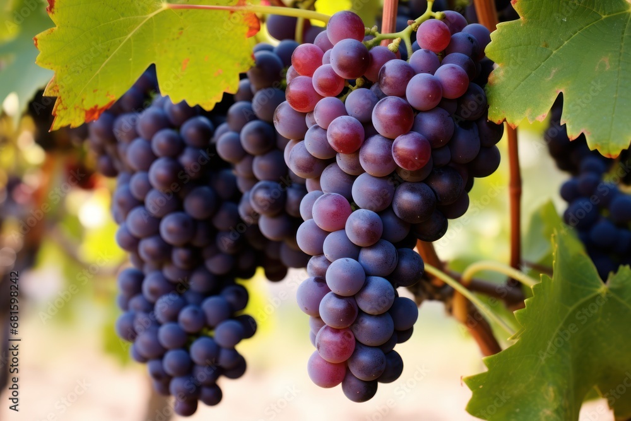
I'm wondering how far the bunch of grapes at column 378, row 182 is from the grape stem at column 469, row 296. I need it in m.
0.111
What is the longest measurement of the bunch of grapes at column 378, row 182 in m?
0.151
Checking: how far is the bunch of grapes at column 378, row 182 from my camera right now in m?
0.341
